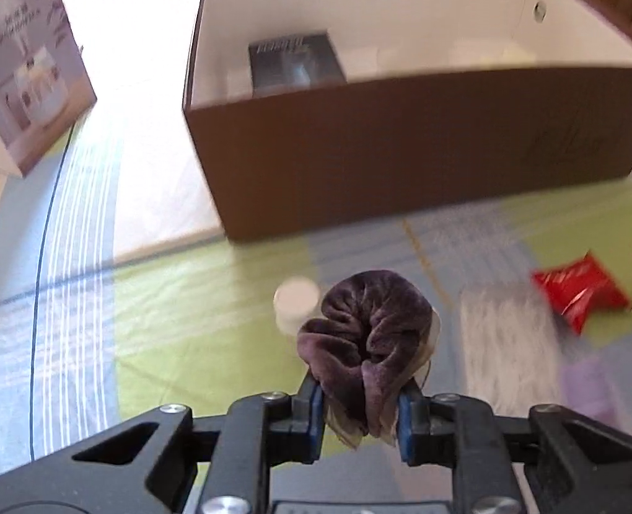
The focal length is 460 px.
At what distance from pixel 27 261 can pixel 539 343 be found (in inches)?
15.48

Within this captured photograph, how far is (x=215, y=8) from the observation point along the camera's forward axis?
400 mm

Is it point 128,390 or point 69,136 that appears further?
point 69,136

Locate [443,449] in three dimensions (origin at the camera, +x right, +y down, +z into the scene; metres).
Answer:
(0.028, 0.043, 0.094)

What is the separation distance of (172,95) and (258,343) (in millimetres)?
317

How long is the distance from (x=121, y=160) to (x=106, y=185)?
33mm

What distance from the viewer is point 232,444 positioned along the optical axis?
0.082 meters

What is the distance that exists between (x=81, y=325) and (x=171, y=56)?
0.373 meters

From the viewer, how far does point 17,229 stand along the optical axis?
0.369 metres

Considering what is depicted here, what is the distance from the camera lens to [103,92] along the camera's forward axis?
491mm

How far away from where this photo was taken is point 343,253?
32.0 centimetres

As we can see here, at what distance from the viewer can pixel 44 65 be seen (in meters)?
0.387

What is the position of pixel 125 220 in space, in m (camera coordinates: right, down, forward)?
(-0.159, -0.030, 0.360)

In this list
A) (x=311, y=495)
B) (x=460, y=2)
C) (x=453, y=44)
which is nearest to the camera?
(x=311, y=495)

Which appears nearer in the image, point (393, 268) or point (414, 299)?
point (414, 299)

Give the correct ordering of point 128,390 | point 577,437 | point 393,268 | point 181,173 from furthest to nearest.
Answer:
1. point 181,173
2. point 393,268
3. point 128,390
4. point 577,437

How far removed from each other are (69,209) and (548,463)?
0.412m

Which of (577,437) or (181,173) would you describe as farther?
(181,173)

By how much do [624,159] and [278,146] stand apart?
0.282 metres

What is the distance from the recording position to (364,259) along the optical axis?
1.035 feet

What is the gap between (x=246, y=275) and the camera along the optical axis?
0.316m

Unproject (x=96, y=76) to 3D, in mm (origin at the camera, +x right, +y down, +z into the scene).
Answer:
(-290, -232, 521)

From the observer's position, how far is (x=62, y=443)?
248 millimetres
